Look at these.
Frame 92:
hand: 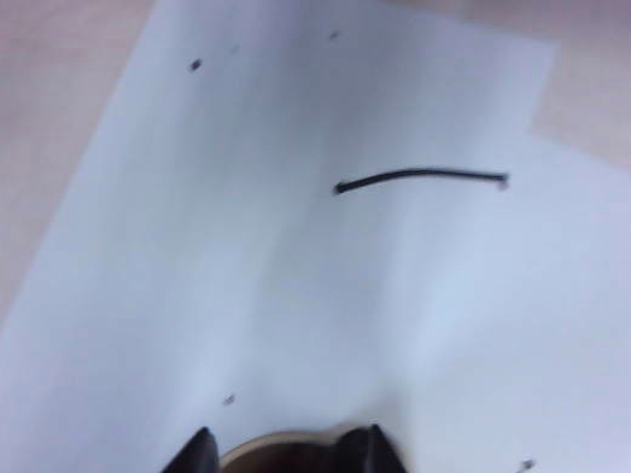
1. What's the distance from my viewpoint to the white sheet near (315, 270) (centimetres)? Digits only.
25.8
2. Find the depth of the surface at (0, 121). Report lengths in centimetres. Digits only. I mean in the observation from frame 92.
31.7
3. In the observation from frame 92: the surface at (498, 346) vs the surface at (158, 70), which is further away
surface at (158, 70)
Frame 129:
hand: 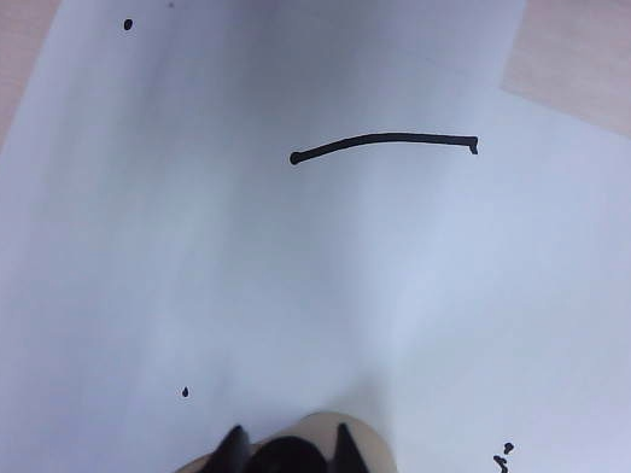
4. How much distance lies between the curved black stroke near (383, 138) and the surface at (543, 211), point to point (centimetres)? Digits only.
7.2
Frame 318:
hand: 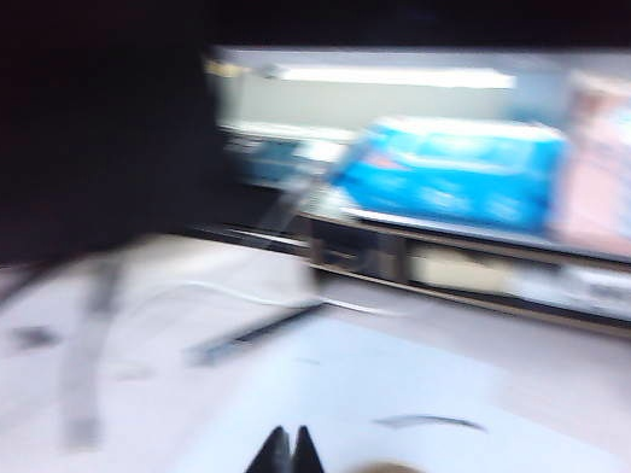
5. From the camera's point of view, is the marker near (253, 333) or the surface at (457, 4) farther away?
marker near (253, 333)
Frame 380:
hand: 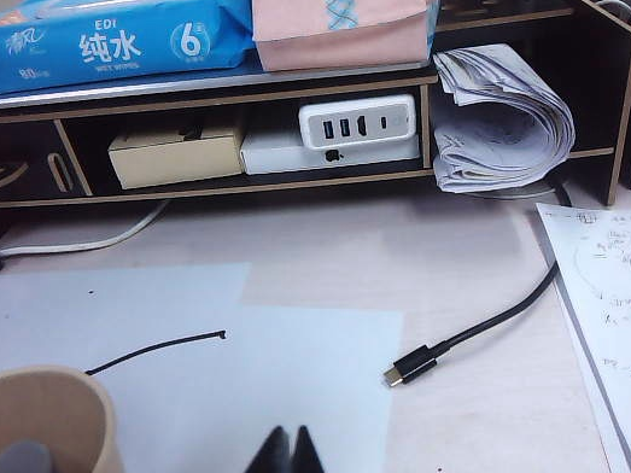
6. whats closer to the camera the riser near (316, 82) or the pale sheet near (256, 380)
pale sheet
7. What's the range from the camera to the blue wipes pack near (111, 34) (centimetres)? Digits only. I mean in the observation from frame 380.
35.0
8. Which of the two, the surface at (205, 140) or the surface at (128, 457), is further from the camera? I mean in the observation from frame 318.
surface at (205, 140)
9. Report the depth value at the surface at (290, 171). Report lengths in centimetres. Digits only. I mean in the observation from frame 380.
40.1
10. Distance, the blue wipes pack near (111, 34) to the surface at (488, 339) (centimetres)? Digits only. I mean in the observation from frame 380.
29.2
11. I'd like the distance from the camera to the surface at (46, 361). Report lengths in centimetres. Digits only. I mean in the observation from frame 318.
59.2
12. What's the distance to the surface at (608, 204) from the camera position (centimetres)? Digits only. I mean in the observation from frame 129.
21.0
